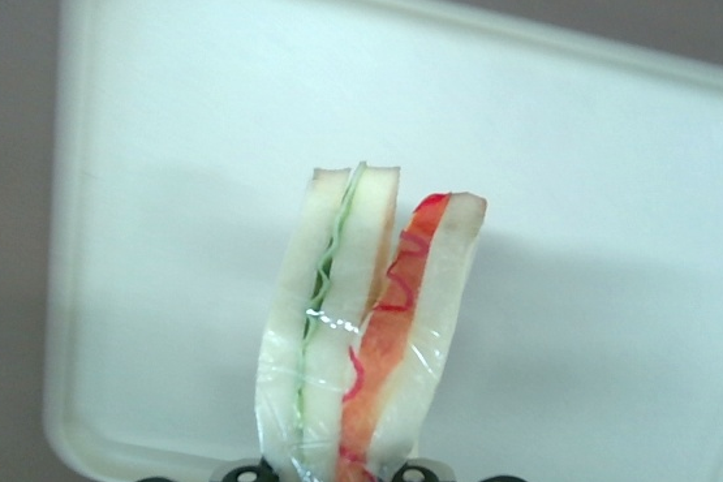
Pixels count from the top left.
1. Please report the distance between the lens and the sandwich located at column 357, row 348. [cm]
About 12.5 cm
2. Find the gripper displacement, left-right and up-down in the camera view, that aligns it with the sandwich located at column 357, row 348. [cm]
Right by 0.6 cm / up by 4.0 cm
